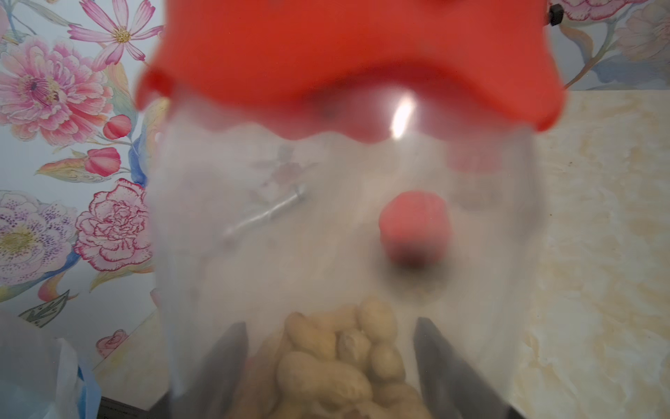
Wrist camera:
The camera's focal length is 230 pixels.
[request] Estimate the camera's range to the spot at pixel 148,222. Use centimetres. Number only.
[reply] 41
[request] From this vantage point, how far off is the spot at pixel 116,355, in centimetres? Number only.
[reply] 41
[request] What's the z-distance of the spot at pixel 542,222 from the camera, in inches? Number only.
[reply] 12
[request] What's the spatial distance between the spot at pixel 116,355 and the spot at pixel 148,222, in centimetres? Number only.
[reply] 23
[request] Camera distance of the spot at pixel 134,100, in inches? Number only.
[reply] 14
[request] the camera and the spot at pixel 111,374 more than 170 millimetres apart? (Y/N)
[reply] Y
